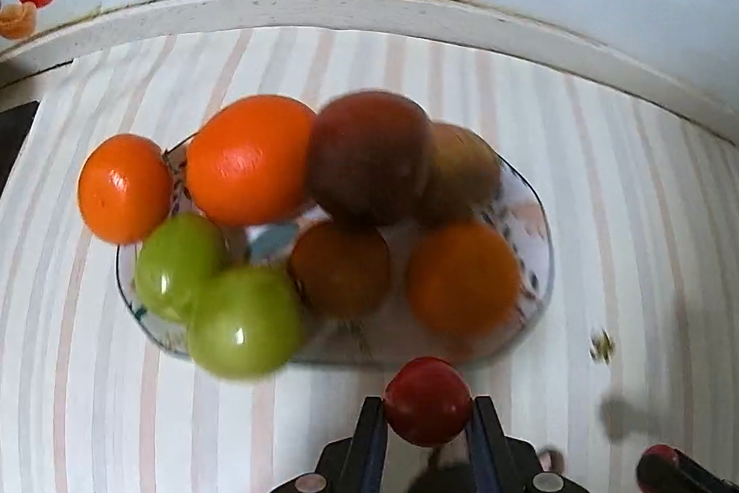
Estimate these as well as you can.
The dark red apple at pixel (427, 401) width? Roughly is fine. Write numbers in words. one inch
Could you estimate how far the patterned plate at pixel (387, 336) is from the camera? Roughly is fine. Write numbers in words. nine inches
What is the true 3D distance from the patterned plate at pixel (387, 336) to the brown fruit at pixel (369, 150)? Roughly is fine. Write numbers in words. four inches
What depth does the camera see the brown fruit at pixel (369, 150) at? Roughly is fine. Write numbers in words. six inches
